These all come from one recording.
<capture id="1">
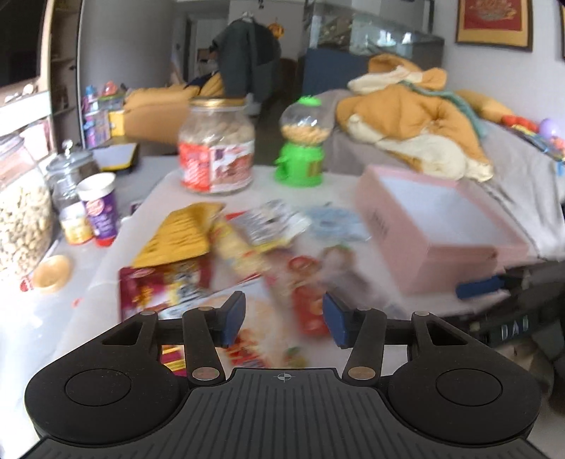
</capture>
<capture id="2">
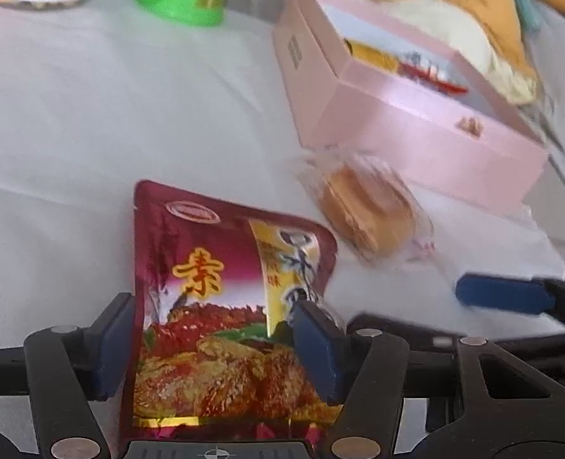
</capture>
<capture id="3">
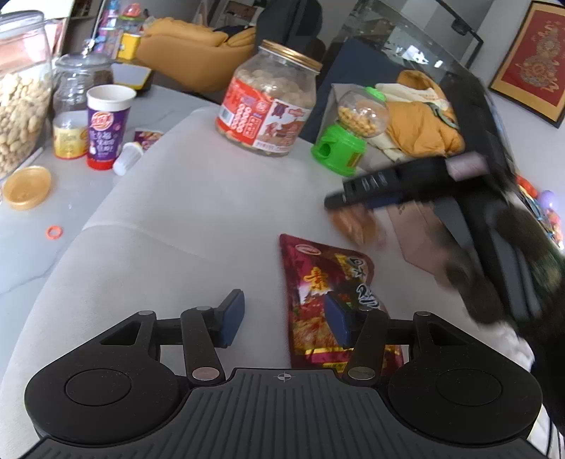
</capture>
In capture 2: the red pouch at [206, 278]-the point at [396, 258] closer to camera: the red pouch at [206, 278]
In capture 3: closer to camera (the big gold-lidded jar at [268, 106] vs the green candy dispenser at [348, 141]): the big gold-lidded jar
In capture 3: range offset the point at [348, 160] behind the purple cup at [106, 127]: 0.099 m
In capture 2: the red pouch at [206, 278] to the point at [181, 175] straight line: 0.080 m
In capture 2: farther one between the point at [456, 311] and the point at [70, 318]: the point at [456, 311]
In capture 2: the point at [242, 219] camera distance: 0.198 m
